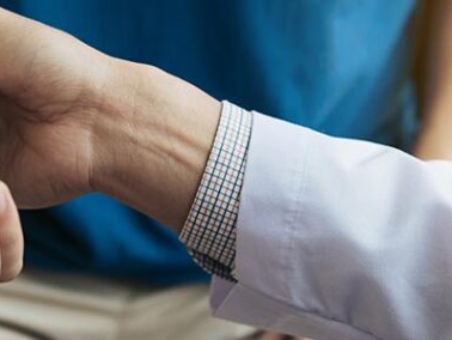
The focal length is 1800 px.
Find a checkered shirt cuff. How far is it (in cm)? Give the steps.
Pixel: (220, 195)
Endpoints: (207, 271), (236, 105)
Size in the image = sqrt((236 - 207)**2 + (271 - 105)**2) = 169 px
Physical size ~ 7.5 cm
Distance from the camera = focal length * physical size / size in the image = 1800 * 7.5 / 169 = 79.9 cm
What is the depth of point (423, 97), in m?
1.032
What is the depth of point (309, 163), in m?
0.804
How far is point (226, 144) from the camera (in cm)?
81.0
